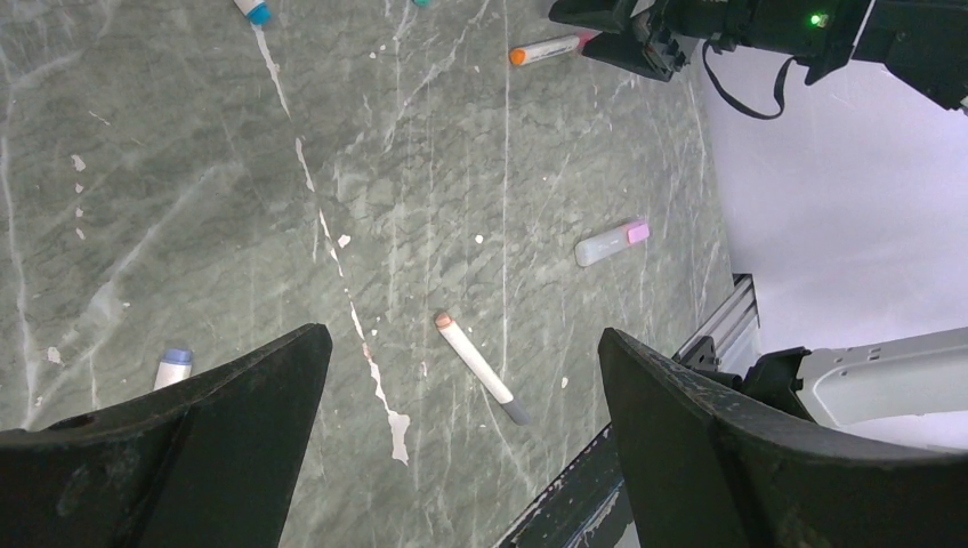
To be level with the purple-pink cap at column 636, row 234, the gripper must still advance two hundred seventy-six millimetres.
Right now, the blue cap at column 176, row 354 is one hundred sixty-one millimetres from the gripper tips.
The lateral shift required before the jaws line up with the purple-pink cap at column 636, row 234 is one hundred sixty-two millimetres to the right.
